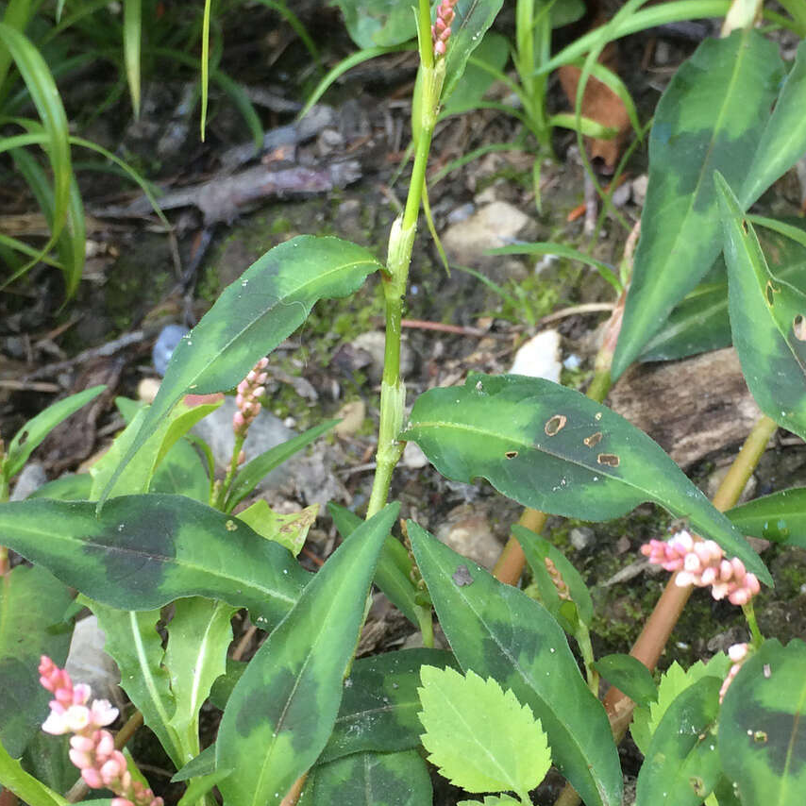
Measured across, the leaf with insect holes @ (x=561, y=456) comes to 2 centimeters.
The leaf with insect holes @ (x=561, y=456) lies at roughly 29 centimeters from the camera.
